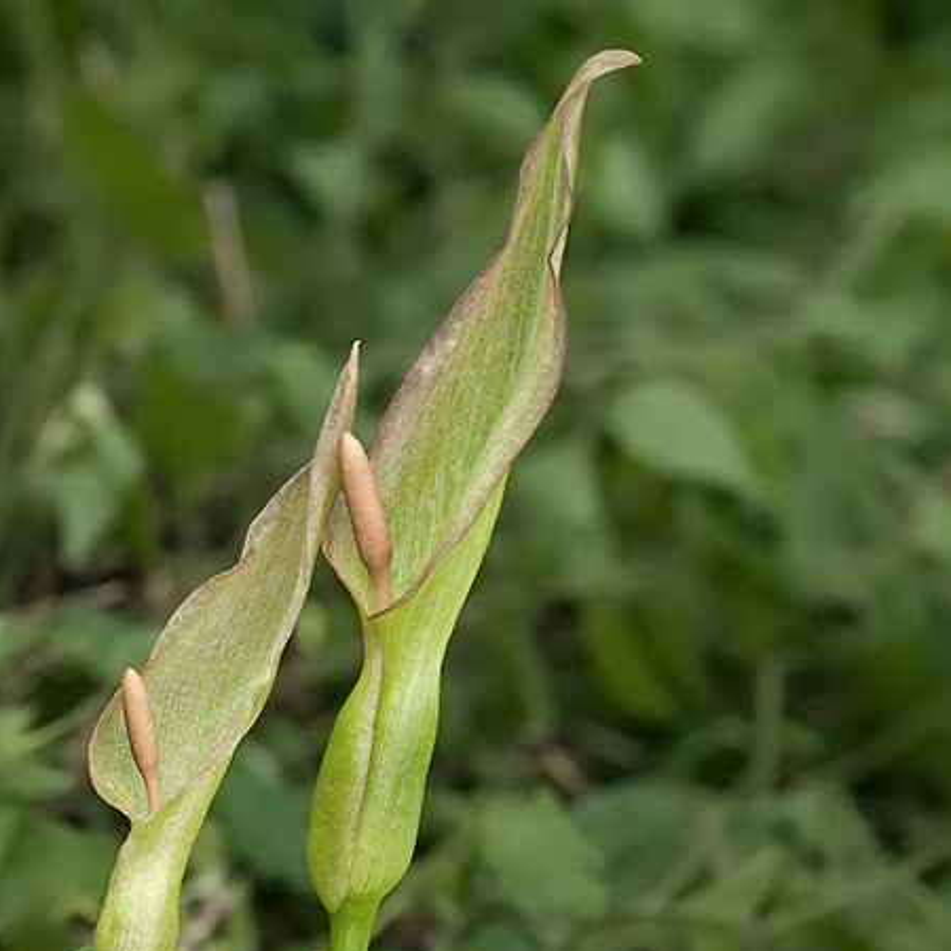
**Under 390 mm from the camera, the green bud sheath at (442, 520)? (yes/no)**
no

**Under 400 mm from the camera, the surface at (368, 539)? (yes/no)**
no

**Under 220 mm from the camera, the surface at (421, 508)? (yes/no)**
no

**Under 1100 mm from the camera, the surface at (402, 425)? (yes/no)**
yes

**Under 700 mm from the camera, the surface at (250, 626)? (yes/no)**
yes

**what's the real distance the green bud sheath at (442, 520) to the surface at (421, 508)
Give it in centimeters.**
~0.6 cm

